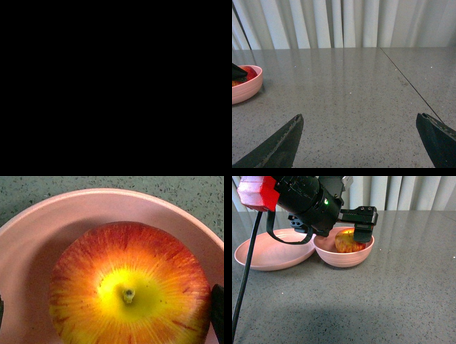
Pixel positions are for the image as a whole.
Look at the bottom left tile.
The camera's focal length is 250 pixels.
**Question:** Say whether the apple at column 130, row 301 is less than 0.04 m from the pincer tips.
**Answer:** Yes.

